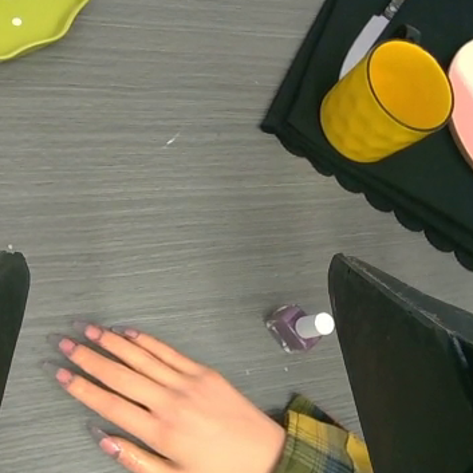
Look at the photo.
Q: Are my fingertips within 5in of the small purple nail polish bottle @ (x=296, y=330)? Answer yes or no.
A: No.
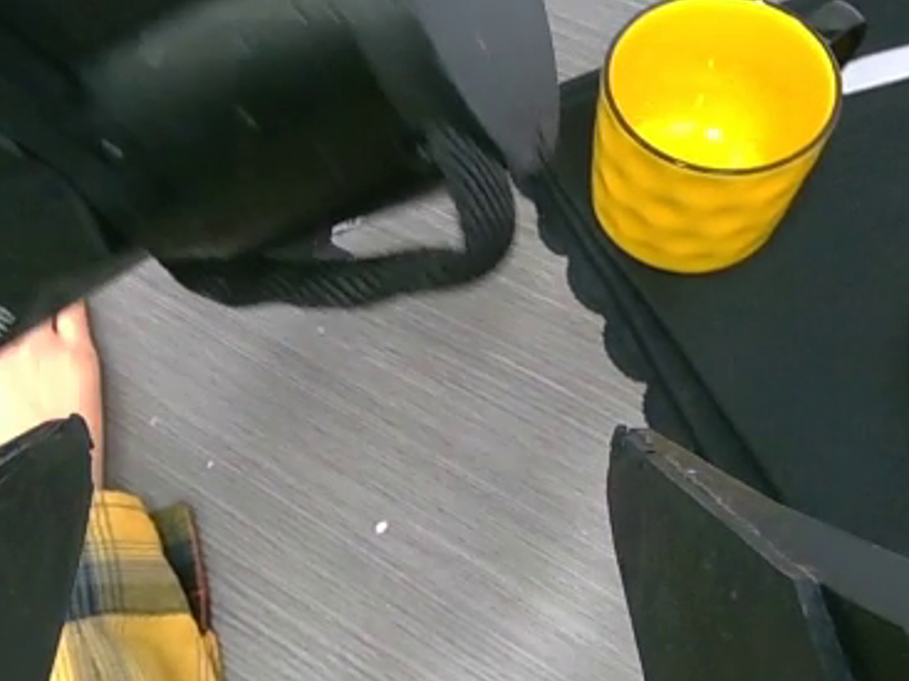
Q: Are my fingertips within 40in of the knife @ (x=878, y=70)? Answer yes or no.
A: Yes.
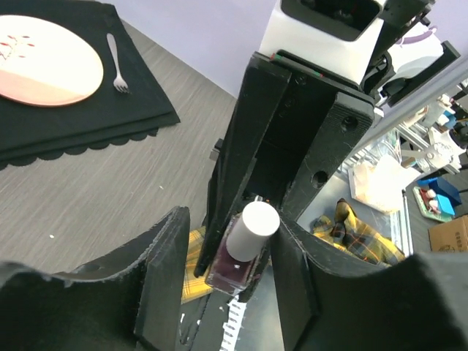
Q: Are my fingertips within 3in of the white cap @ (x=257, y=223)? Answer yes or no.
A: Yes.
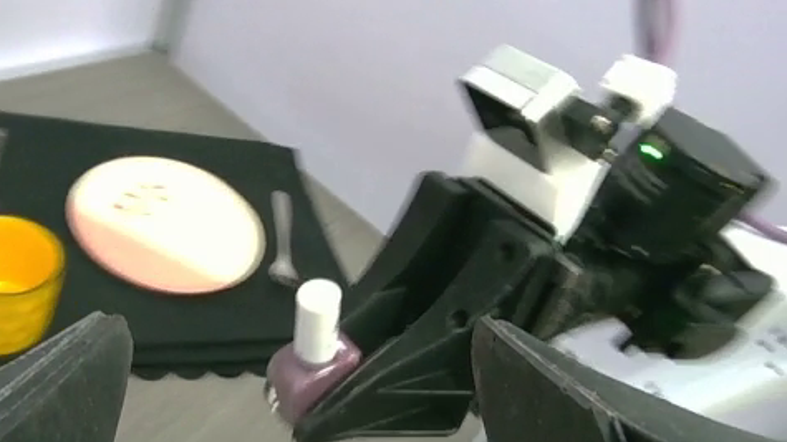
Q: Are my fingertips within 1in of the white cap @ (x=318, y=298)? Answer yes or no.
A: No.
